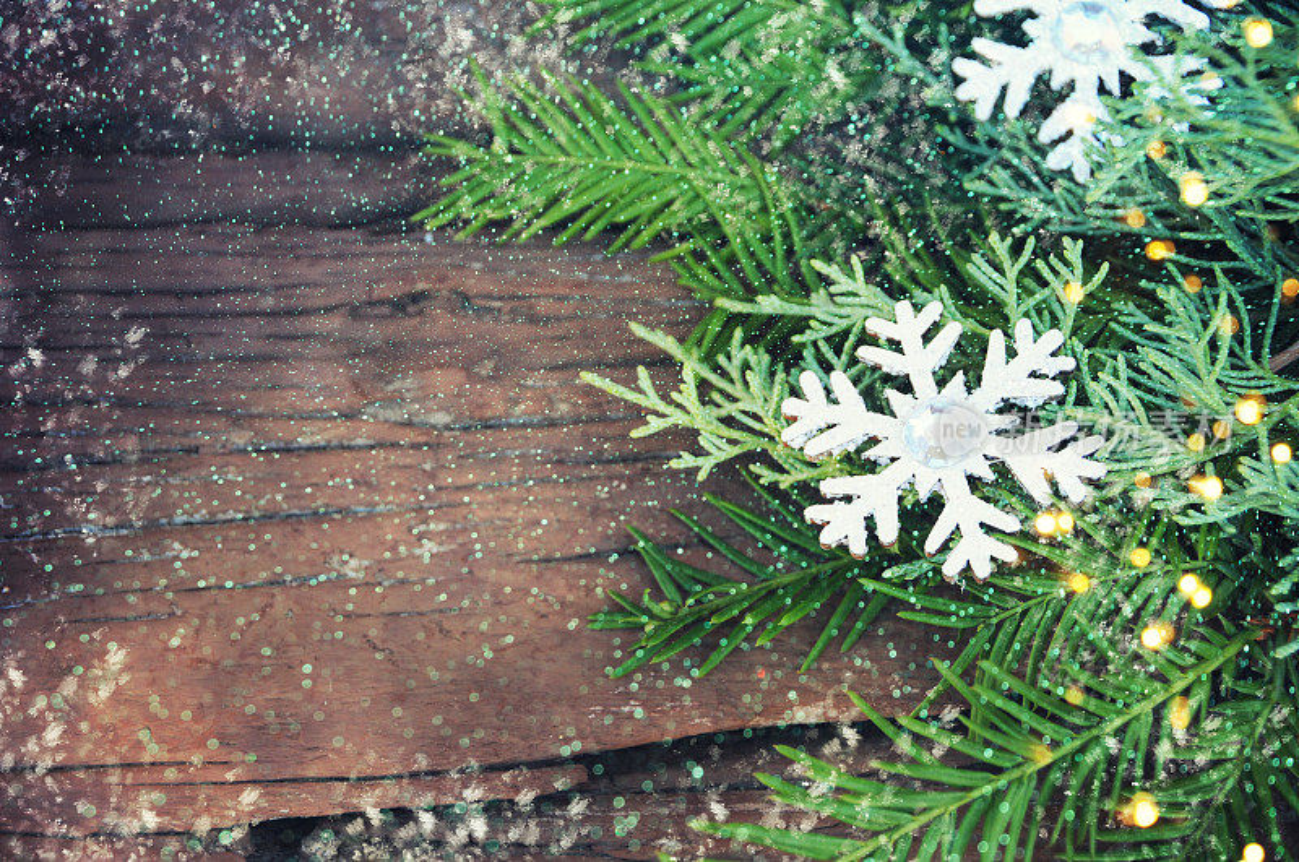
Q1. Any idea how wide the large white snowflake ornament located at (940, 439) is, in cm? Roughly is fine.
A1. 5 cm

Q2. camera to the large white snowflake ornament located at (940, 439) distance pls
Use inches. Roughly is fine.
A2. 8 in

